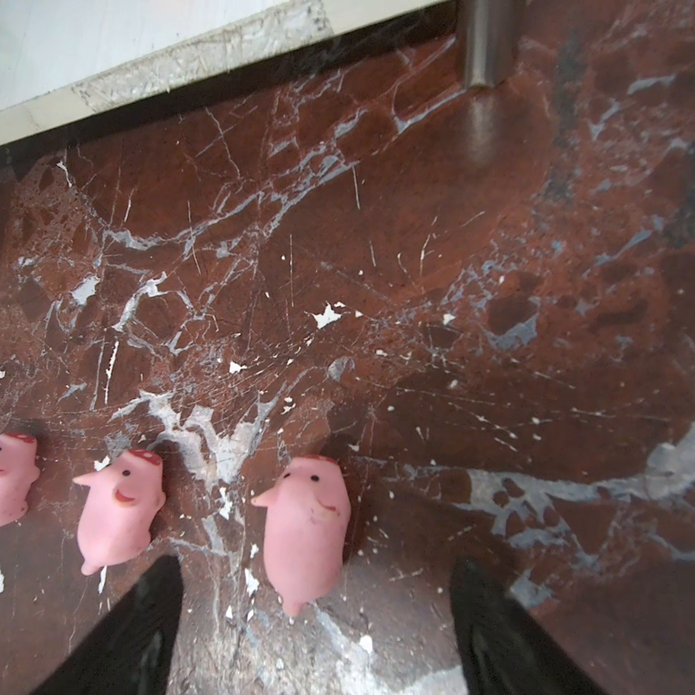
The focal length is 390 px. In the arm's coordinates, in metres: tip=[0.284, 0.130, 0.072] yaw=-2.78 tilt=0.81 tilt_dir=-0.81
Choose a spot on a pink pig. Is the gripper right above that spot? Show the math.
Pink pig: at (308, 498)
Where the gripper would land: (370, 530)
Gap right in the image: about -0.015 m
Gap up in the image: about 0.013 m
Image right, in the arm's axes = (cos(yaw), sin(yaw)) = (cos(-2.78), sin(-2.78)) = (-0.935, -0.354)
Image up, in the arm's axes = (-sin(yaw), cos(yaw)) = (0.354, -0.935)
Move = gap right * image right + gap up * image up = -0.015 * (-0.935, -0.354) + 0.013 * (0.354, -0.935) = (0.019, -0.007) m
Target = tip + move = (0.284, 0.130) + (0.019, -0.007) = (0.303, 0.123) m
Length of the move = sqrt(0.019^2 + (-0.007)^2) = 0.02025 m
Lined up (within 0.02 m)? 0.02025 >= 0.02, so no
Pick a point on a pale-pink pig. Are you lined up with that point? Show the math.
Pale-pink pig: at (126, 498)
Where the gripper would land: (370, 530)
Gap right in the image: about -0.098 m
Gap up in the image: about 0.012 m
Image right, in the arm's axes = (cos(yaw), sin(yaw)) = (cos(-2.78), sin(-2.78)) = (-0.935, -0.354)
Image up, in the arm's axes = (-sin(yaw), cos(yaw)) = (0.354, -0.935)
Move = gap right * image right + gap up * image up = -0.098 * (-0.935, -0.354) + 0.012 * (0.354, -0.935) = (0.096, 0.023) m
Target = tip + move = (0.284, 0.130) + (0.096, 0.023) = (0.380, 0.153) m
Length of the move = sqrt(0.096^2 + 0.023^2) = 0.099 m
Lined up (within 0.02 m)? 0.099 >= 0.02, so no
